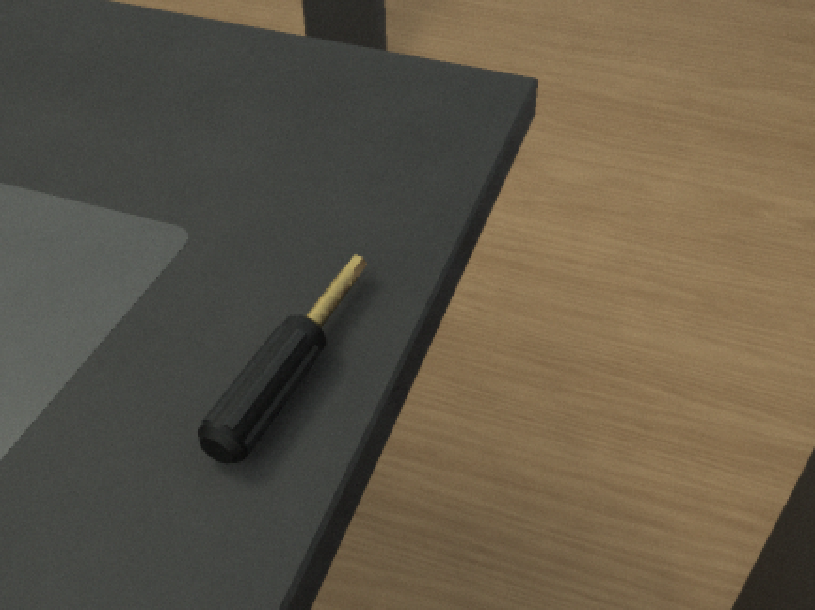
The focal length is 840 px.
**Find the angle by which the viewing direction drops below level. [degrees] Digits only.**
46

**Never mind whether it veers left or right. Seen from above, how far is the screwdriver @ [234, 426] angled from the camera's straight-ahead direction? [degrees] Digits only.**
26

